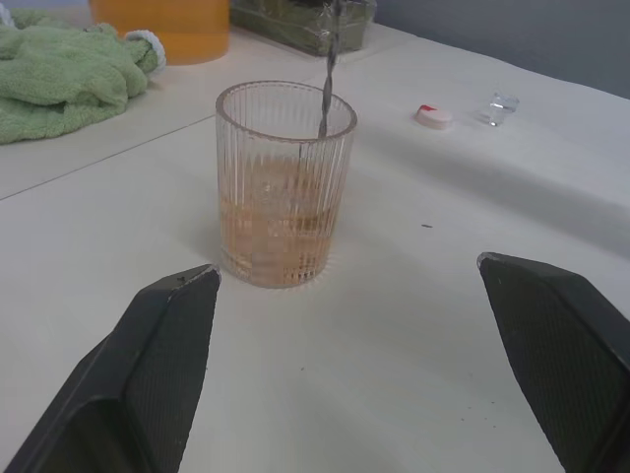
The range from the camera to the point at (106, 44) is 32.6 cm.
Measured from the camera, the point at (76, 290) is 20.1 cm away.
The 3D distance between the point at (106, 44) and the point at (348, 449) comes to 35.7 cm.
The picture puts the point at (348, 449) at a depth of 15.4 cm.
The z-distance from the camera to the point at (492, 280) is 9.7 cm.
